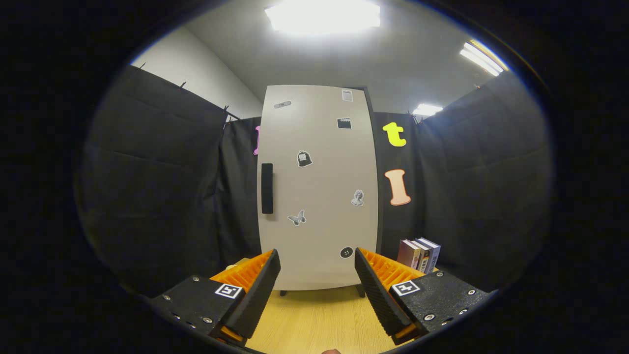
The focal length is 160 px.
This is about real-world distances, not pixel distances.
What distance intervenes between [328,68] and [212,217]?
2500 millimetres

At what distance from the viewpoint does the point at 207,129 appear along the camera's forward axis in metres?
1.015

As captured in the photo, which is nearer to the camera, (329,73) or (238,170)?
(238,170)

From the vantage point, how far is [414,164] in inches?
45.53

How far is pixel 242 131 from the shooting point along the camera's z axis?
1.254 metres

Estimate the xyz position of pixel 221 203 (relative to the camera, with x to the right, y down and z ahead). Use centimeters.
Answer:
(-71.7, 17.2, 103.0)

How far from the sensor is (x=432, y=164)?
102.3 centimetres

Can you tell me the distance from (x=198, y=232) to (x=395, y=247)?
1423mm

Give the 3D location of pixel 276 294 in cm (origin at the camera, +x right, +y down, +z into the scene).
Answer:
(-17.2, 52.6, 49.7)

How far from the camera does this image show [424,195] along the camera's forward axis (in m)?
1.037

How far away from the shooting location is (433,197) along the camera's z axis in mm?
963

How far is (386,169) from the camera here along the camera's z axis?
3.986ft

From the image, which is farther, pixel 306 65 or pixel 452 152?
pixel 306 65

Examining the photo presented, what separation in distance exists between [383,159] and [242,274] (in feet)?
4.370

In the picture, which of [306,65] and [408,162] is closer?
[408,162]

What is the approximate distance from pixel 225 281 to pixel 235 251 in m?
1.138

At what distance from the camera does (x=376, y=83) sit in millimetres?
2004

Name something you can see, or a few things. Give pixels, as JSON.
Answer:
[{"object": "cabinet", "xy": [318, 187]}]
